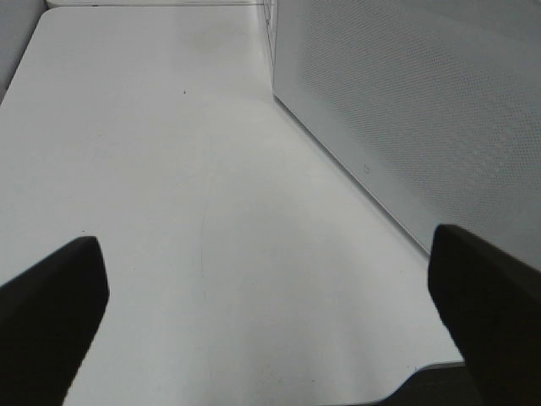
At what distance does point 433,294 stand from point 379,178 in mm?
311

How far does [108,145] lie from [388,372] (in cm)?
38.5

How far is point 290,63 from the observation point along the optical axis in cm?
49.3

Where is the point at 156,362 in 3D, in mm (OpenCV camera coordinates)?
(-93, 147, 347)

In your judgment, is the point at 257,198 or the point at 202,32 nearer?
the point at 257,198

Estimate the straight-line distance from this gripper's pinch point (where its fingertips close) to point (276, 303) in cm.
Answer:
27.2

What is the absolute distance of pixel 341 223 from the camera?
440 millimetres

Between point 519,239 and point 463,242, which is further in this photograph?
point 519,239

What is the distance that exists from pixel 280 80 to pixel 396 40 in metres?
0.215

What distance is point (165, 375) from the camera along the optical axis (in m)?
0.341

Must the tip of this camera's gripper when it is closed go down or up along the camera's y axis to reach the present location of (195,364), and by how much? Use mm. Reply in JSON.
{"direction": "down", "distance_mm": 117}

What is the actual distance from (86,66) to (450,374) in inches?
22.71

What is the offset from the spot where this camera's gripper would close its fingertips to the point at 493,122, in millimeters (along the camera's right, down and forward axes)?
(153, -74, 166)

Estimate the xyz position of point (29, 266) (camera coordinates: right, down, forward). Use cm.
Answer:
(-22.7, 7.8, 39.8)

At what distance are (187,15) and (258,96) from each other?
23.2 centimetres

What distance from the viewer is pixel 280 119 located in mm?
539

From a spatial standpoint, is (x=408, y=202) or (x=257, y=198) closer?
(x=408, y=202)

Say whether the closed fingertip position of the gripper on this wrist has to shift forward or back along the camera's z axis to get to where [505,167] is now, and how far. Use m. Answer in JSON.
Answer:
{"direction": "forward", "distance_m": 0.170}

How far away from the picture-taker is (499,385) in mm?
93

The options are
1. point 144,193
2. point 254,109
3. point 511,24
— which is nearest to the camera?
point 511,24

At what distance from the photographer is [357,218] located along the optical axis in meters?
0.444

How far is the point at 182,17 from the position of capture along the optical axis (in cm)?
68.6

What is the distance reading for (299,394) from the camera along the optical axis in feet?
1.100

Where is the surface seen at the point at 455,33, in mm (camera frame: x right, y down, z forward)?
(127, -103, 288)

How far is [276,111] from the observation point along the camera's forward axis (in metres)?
0.549

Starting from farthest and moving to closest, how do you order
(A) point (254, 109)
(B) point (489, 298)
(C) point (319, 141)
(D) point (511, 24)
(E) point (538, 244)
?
(A) point (254, 109), (C) point (319, 141), (E) point (538, 244), (D) point (511, 24), (B) point (489, 298)

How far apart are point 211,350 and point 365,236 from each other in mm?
188
